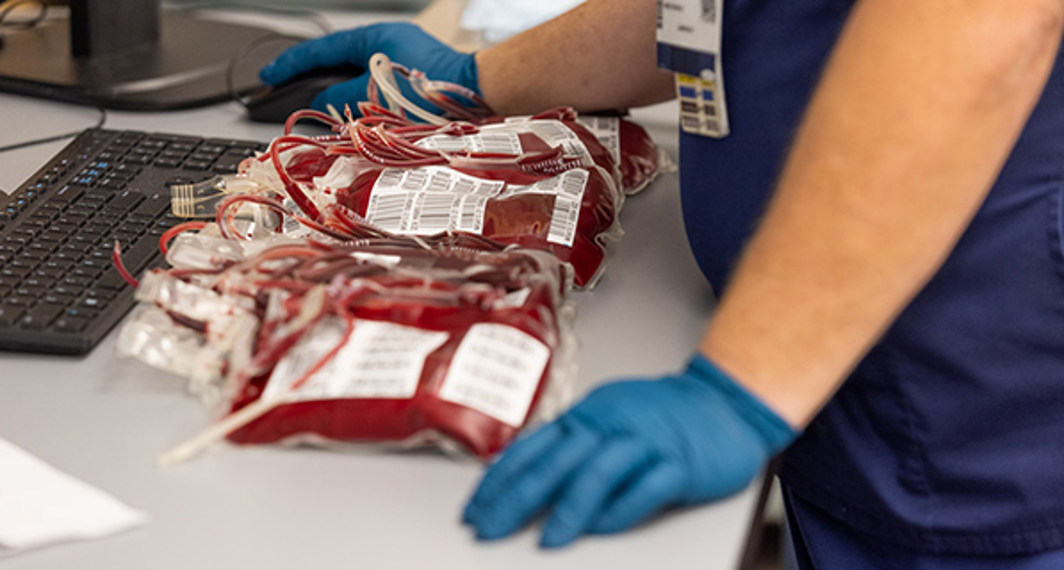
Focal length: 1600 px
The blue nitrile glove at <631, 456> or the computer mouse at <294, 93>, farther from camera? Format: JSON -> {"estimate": "computer mouse"}
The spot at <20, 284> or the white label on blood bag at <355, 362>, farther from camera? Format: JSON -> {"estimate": "spot at <20, 284>"}
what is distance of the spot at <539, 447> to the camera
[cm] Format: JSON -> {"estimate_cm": 84.3}
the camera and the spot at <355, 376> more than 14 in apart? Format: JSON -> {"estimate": true}
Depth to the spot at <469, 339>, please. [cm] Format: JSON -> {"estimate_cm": 88.8}
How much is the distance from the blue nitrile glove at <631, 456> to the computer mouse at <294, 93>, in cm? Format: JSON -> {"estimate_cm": 64.9}
